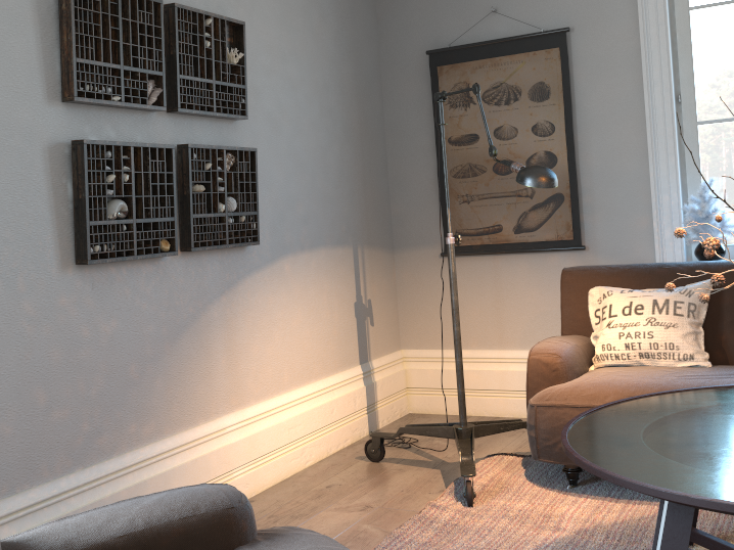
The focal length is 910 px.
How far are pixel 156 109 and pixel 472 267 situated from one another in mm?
2221

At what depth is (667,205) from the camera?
14.6 feet

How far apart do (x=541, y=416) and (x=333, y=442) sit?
1.24 metres

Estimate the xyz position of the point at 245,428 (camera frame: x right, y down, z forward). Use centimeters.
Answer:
(-50, 64, 380)

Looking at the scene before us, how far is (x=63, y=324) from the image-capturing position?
2949mm

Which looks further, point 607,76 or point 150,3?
point 607,76

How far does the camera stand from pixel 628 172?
14.9 ft

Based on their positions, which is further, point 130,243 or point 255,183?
point 255,183

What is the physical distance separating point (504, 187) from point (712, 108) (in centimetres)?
108

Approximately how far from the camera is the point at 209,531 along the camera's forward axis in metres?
1.90

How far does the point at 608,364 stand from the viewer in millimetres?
3807

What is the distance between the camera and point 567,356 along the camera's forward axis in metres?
3.66

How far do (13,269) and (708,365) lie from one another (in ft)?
8.56

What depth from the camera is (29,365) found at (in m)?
2.82

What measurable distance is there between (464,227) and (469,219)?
0.05m

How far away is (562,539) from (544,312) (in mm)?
1912

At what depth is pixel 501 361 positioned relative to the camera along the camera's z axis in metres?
4.91

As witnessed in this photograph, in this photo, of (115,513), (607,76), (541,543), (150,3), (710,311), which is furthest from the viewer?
(607,76)

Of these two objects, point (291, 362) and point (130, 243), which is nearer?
point (130, 243)

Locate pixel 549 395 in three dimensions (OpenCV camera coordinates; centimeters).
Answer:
(70, 46, 353)

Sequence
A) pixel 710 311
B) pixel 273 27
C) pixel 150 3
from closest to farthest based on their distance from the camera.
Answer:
pixel 150 3 → pixel 710 311 → pixel 273 27

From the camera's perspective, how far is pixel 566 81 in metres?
4.60

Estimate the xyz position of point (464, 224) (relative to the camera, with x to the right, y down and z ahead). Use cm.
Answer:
(53, -28, 494)
